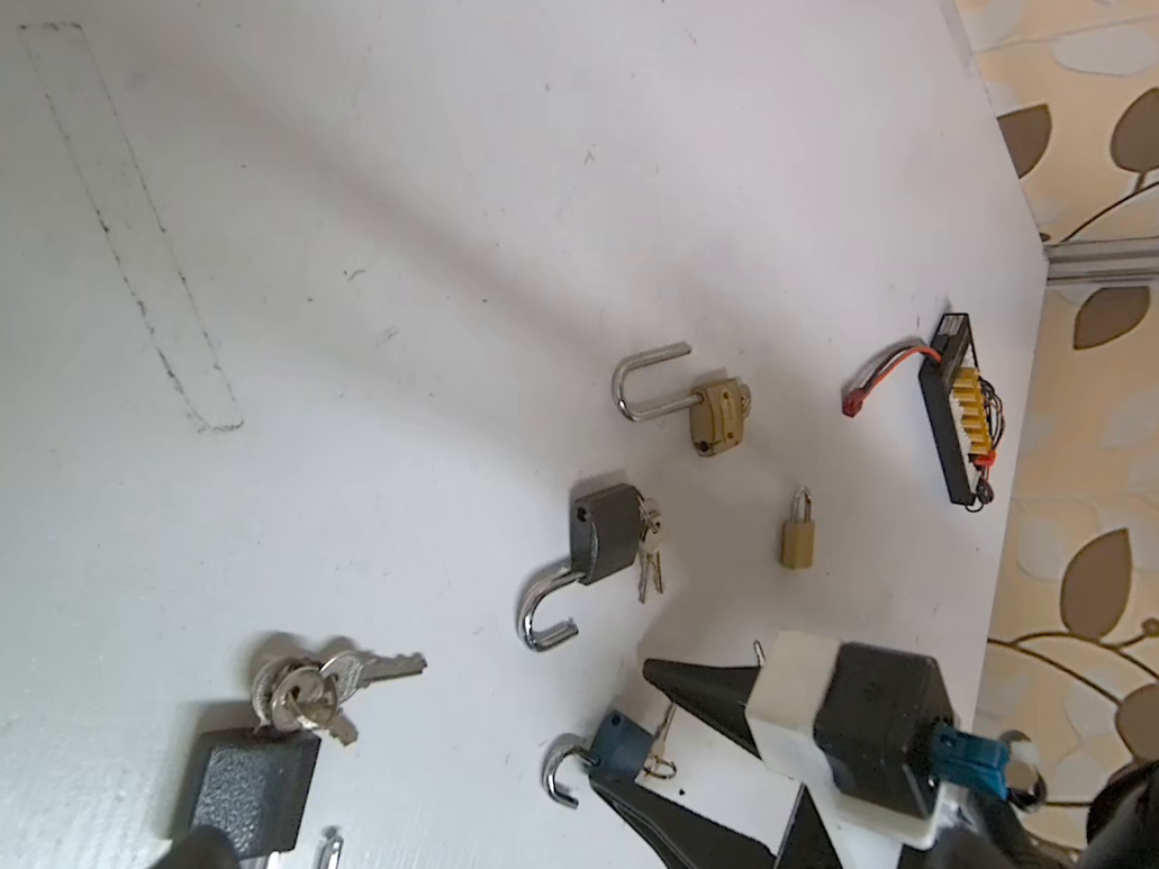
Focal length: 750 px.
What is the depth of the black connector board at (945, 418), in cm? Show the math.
True size: about 13.1 cm
Edge pixels: (944, 315), (946, 487)
Size in the image = sqrt((946 - 944)^2 + (487 - 315)^2) = 172 px
Depth = focal length * true size / size in the image = 750 * 13.1 / 172 = 57.1 cm
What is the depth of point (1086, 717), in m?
0.73
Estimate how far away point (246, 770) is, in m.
0.19
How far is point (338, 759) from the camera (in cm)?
22.4
